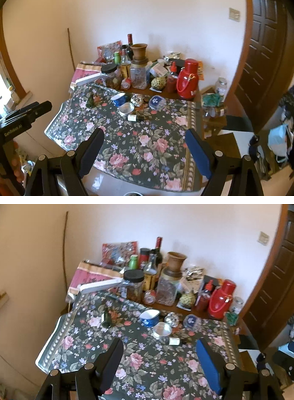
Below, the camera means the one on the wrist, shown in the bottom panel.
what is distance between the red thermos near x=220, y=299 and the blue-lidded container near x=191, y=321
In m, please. 0.171 meters
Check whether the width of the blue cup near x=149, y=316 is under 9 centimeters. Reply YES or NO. YES
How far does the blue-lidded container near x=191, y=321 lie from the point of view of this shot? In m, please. 0.542 meters
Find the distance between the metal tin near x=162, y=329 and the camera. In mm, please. 491 millimeters
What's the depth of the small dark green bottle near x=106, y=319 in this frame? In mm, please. 454 millimeters
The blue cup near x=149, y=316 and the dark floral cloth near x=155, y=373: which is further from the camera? the blue cup
